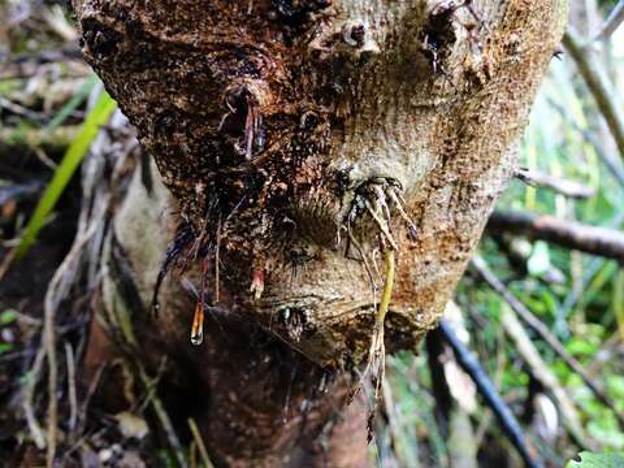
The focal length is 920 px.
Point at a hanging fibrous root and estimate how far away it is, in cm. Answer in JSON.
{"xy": [389, 246], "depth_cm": 34.2}
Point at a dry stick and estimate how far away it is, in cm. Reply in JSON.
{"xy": [544, 375], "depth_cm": 69.0}
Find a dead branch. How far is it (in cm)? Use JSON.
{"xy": [555, 183], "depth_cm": 67.2}
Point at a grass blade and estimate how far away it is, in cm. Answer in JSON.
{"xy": [66, 169], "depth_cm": 54.2}
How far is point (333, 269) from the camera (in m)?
0.354
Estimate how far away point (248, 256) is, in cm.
34.4
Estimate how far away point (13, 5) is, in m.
0.852
